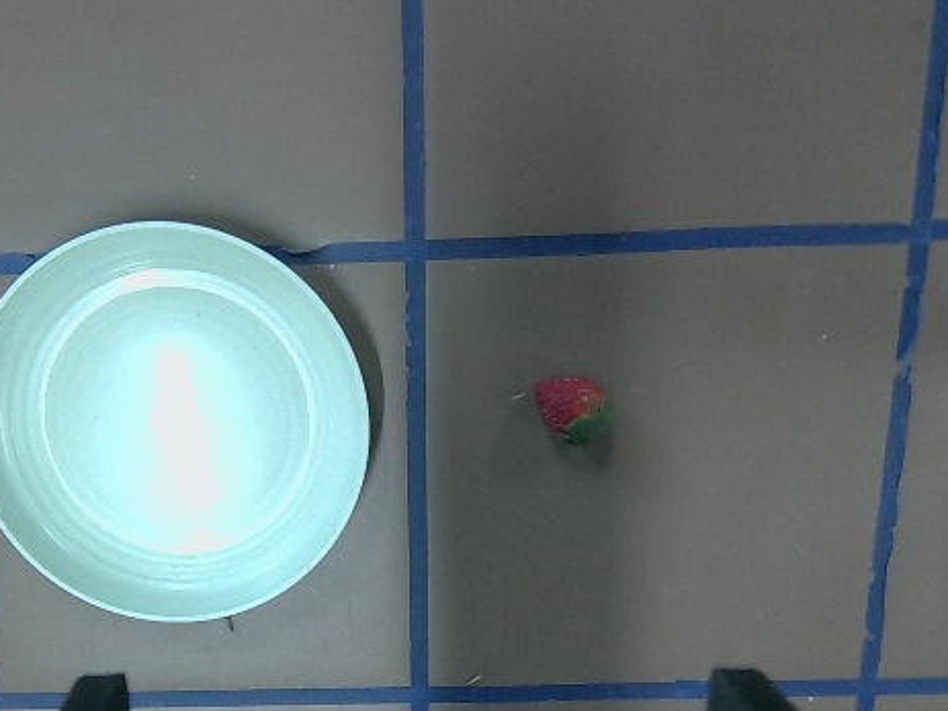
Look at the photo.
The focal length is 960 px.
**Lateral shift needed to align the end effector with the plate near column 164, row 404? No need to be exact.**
left 11 centimeters

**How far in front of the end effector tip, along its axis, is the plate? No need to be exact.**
about 32 centimeters

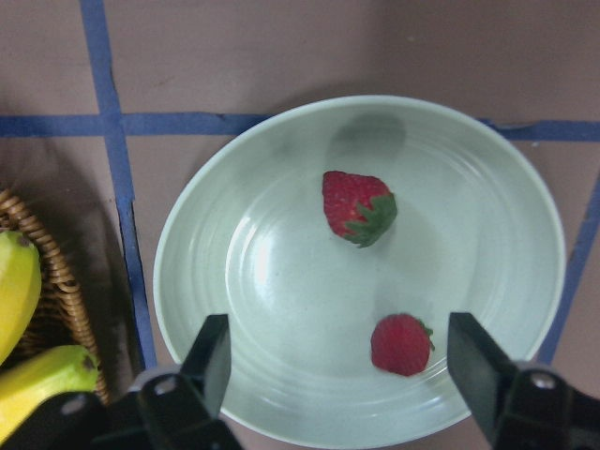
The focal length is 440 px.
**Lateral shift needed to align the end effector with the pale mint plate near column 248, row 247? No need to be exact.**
left 4 centimeters

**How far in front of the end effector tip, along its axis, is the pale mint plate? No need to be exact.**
about 6 centimeters

